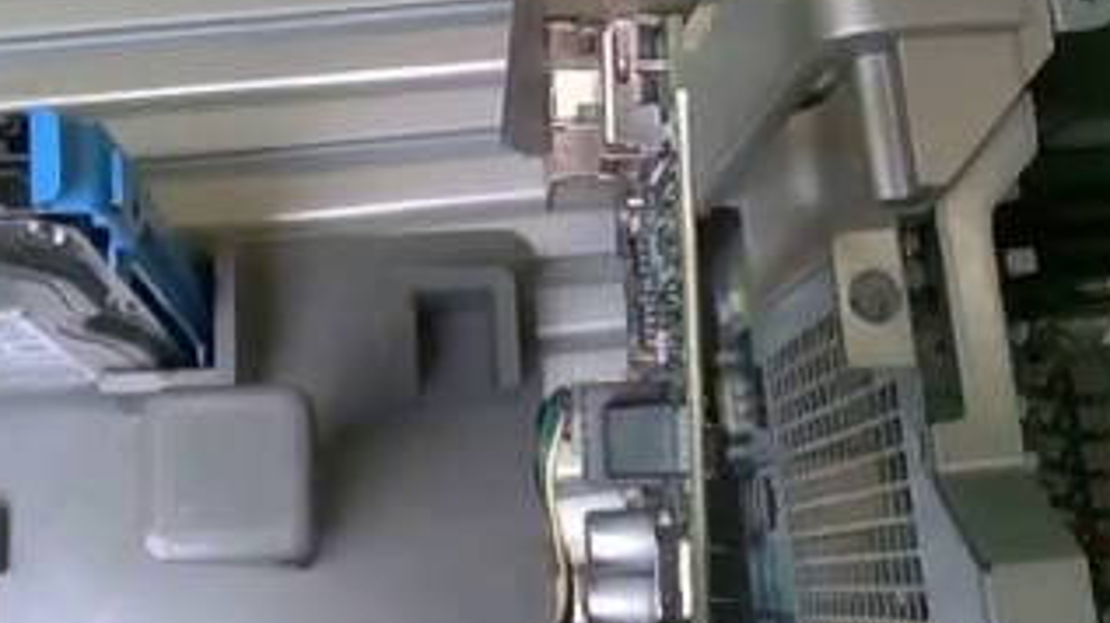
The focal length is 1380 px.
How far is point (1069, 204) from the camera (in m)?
0.383
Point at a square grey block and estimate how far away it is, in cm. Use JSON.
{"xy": [222, 449], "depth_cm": 23.2}
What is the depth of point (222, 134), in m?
0.394
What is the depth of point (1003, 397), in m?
0.234
